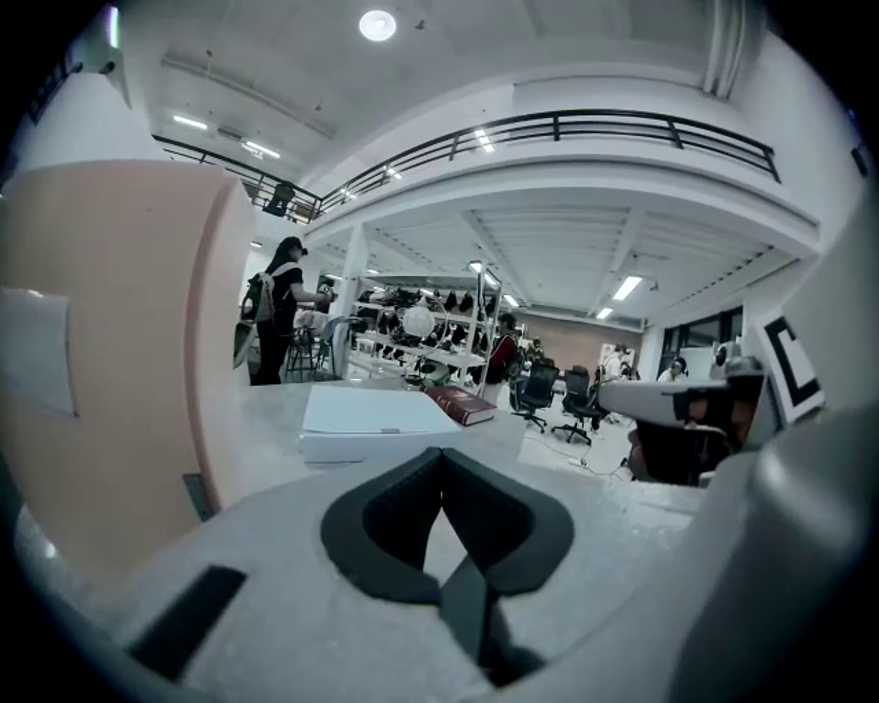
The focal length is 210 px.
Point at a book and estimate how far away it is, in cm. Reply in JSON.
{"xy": [466, 402], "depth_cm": 67.2}
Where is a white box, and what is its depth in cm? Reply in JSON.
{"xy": [378, 418], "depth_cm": 41.8}
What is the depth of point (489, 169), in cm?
164.5
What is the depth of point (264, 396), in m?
0.474
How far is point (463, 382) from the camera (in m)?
1.872
